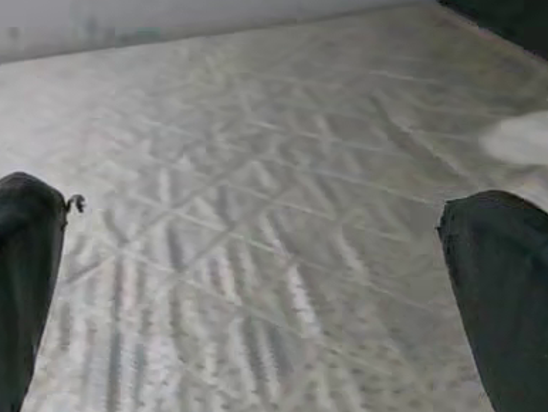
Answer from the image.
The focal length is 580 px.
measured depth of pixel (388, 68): 113.7 cm
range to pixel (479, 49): 119.1 cm
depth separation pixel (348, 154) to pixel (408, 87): 18.3 cm
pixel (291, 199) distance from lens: 78.7 cm
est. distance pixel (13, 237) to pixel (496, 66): 116.5 cm
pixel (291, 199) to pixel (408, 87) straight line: 40.8 cm
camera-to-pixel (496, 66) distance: 111.6 cm
